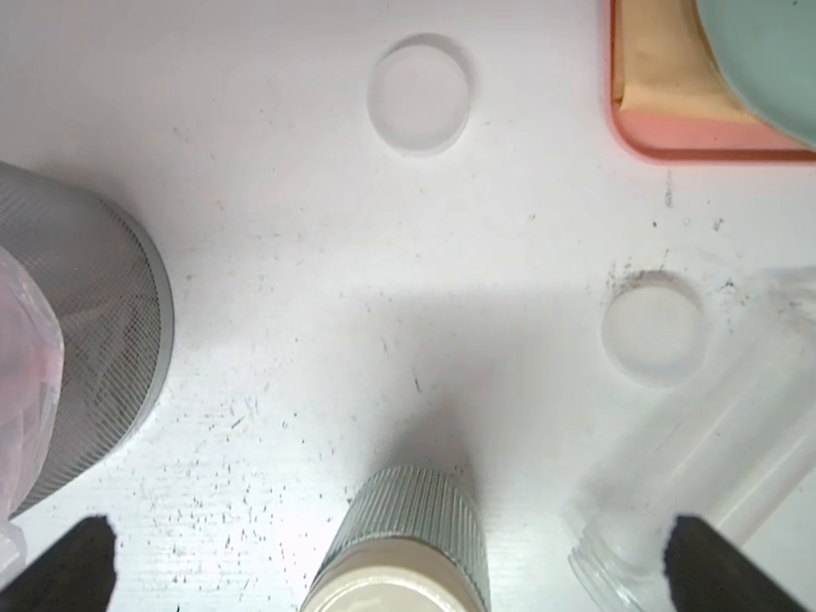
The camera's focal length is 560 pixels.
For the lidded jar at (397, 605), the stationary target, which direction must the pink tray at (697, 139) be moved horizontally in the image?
left
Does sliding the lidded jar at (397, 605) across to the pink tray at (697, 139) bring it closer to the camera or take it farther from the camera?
farther
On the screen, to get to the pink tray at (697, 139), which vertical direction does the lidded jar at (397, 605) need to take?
up
